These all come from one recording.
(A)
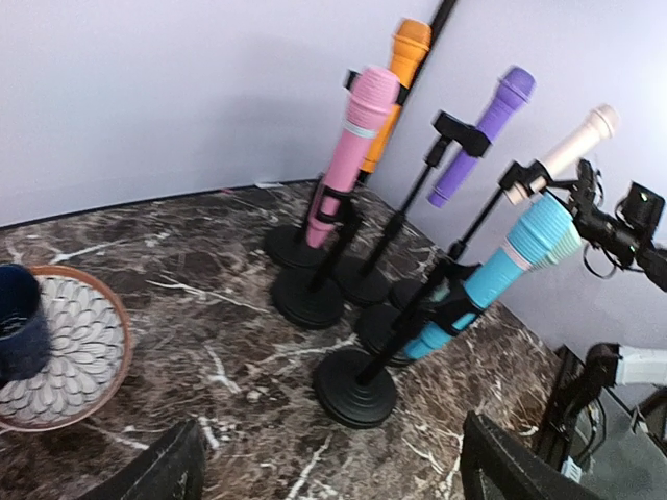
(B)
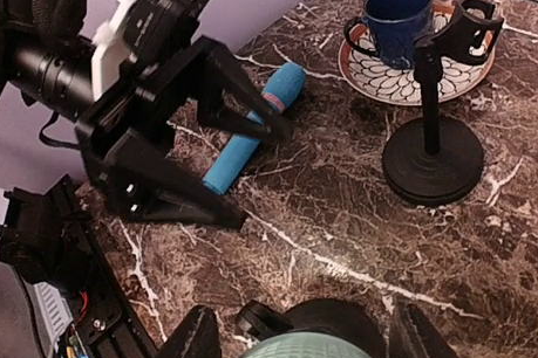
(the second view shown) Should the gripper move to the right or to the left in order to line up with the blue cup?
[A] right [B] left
A
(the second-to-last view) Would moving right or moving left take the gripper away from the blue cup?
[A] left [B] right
B
